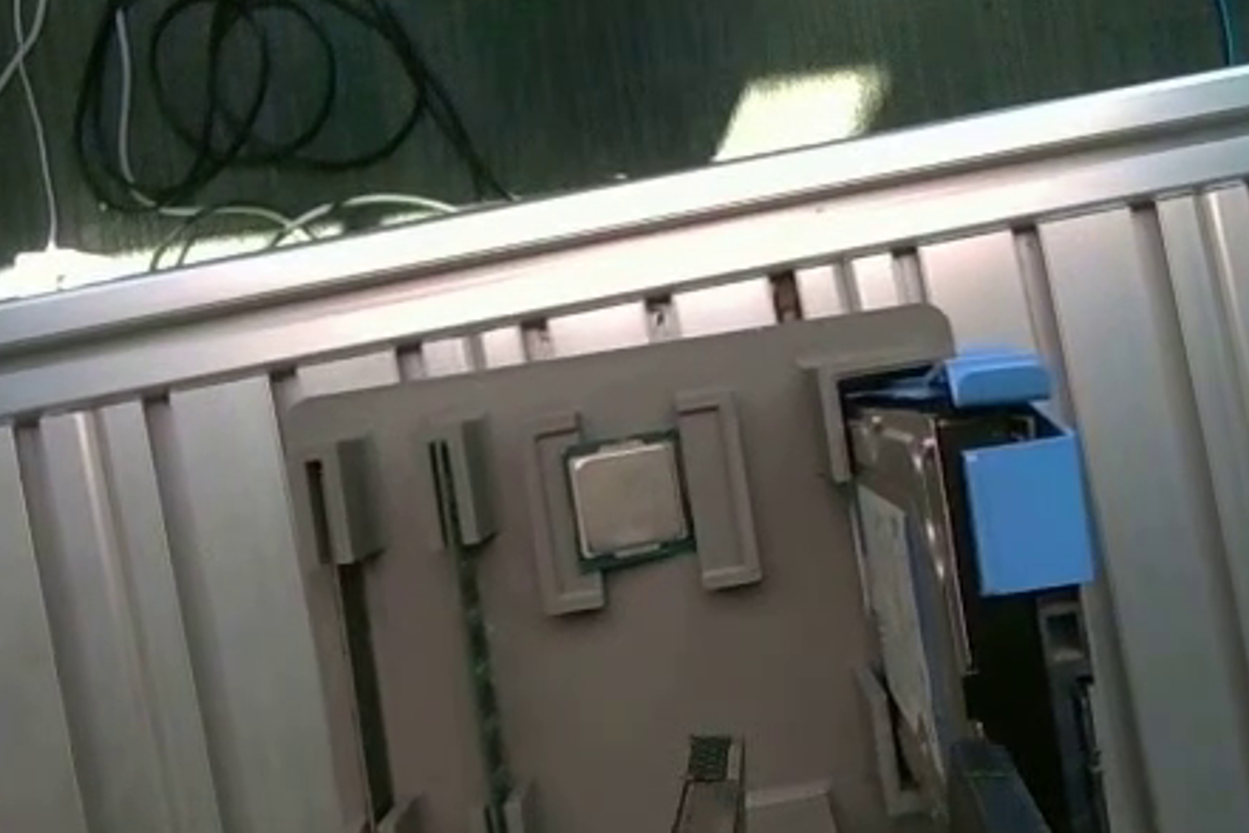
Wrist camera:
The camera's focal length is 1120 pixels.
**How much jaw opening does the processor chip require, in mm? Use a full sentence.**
In reality, the processor chip is 32 millimeters wide.

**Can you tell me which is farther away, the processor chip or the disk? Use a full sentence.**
For the processor chip versus the disk, the deeper object is the processor chip.

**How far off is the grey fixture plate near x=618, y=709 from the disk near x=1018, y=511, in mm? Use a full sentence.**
A straight line from the disk to the grey fixture plate would be 190 millimeters long.

